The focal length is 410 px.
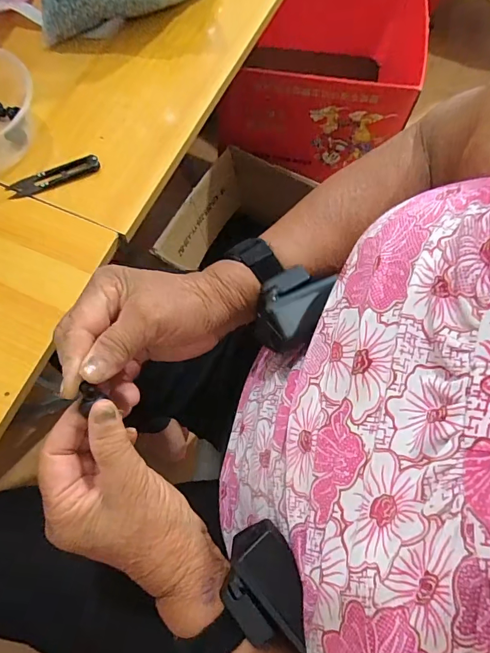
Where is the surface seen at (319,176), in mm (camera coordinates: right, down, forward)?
(158, -320, 938)

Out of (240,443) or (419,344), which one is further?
(240,443)

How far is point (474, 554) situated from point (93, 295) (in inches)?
9.24

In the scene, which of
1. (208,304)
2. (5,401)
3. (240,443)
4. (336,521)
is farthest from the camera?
(5,401)

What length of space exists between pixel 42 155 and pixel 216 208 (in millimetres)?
526

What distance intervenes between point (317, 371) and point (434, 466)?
0.100 metres

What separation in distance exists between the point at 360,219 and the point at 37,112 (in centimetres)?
40.7

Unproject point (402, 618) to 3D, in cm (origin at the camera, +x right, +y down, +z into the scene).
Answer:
(5.8, 10.7, 14.3)

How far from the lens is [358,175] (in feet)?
1.047

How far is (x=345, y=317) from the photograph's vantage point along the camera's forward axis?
235 mm

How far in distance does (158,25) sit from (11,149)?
0.809 feet

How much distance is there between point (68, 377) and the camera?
0.234m

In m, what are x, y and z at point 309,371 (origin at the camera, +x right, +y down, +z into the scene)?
(0.038, 0.028, 0.248)

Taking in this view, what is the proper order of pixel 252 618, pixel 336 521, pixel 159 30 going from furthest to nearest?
pixel 159 30, pixel 252 618, pixel 336 521

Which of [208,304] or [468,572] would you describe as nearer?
[468,572]

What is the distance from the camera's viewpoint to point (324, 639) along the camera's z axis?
0.541ft

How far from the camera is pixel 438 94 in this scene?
1.317m

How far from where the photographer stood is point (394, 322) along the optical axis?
20.0 cm

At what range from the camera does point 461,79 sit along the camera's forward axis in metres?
1.329

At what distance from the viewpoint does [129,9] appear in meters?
0.533

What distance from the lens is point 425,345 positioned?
18.6 centimetres

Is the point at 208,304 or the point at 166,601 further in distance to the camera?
the point at 208,304

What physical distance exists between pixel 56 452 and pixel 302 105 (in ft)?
2.491
